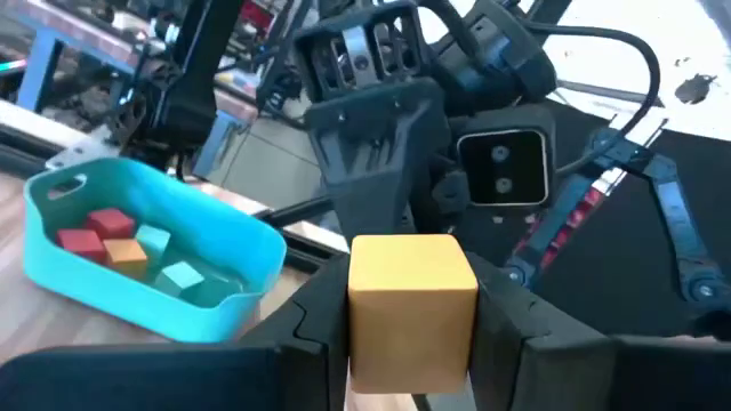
Input: Can you tell how far point 538,63 is from the camera?
[A] 0.224m
[B] 0.328m
Output: A
Input: i need the depth for point 496,103
[A] 0.066m
[B] 0.443m
[C] 0.235m
[D] 0.125m
Output: C
Input: What is the distance between point 496,103 and point 616,254, measured point to point?
[A] 2.017m
[B] 3.510m
Output: A
